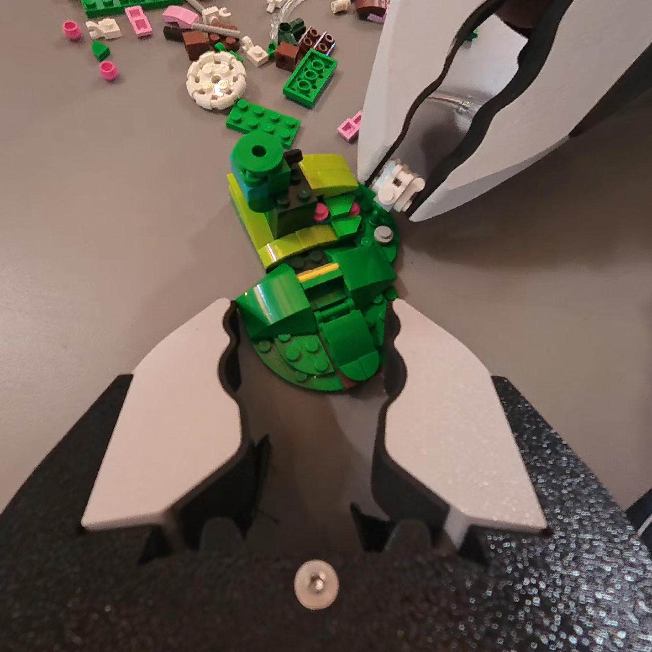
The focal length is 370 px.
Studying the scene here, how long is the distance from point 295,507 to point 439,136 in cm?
18.6

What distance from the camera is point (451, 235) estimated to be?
17.4cm

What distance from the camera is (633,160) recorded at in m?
0.206

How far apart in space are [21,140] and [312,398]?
0.548 feet

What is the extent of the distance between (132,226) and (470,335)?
0.492ft

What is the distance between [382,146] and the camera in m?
0.134

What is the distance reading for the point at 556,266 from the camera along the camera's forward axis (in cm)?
17.7

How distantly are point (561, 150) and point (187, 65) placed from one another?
7.78 inches

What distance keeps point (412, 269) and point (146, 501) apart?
0.136m

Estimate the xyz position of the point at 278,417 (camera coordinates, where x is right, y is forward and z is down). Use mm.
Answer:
(-18, 137, 34)

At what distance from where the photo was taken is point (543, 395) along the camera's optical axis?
15.6 cm

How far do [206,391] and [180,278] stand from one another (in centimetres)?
7.8

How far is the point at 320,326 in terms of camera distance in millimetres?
135

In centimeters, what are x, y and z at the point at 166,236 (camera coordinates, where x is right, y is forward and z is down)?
(-6.7, 15.2, -3.7)

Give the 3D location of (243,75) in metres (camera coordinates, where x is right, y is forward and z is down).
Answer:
(-0.039, 0.173, -0.118)

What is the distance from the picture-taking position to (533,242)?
0.589 feet

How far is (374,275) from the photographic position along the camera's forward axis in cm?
14.4

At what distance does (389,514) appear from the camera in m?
0.077
